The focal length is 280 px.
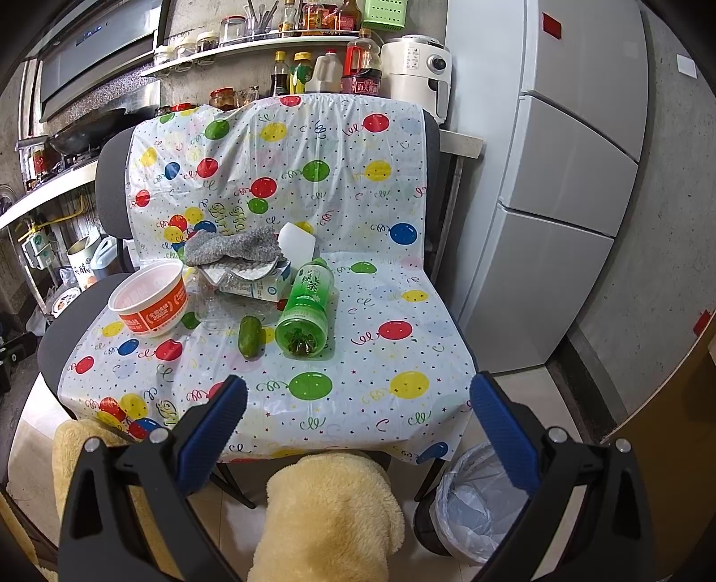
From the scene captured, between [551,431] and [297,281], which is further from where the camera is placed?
[297,281]

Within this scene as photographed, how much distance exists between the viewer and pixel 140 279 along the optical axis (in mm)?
373

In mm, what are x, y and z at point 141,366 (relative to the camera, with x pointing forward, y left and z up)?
(290, 306, -102)

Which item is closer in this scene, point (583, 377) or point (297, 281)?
point (297, 281)

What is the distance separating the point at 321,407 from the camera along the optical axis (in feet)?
0.974

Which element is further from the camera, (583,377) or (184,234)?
(583,377)

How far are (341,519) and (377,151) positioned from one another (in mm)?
564

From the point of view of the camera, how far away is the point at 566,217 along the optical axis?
524mm

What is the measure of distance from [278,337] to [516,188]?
1.737 feet

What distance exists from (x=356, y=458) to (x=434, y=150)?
542mm

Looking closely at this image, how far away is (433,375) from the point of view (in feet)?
1.101

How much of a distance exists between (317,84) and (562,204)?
761 millimetres

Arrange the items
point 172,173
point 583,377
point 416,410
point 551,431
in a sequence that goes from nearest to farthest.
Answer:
point 551,431, point 416,410, point 172,173, point 583,377

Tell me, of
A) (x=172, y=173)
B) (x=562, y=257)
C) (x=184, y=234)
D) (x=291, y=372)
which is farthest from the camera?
(x=562, y=257)

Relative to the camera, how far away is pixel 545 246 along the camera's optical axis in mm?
568

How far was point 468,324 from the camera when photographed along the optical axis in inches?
27.71

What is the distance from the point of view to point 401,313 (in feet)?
1.450

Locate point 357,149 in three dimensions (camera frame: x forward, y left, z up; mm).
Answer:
(482, 0, 272)

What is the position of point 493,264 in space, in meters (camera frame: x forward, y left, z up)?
(0.588, -0.316, 0.065)

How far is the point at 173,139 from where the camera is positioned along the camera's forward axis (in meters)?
0.414

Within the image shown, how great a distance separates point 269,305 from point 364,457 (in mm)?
271

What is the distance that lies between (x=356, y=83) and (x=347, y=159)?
0.312 metres

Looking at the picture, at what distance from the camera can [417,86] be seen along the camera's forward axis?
0.604m
